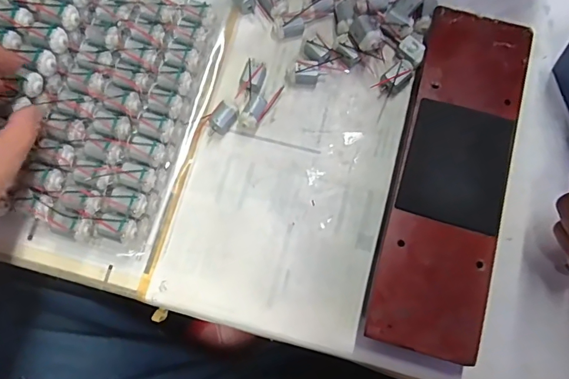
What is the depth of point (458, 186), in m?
0.350
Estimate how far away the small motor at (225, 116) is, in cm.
38.7
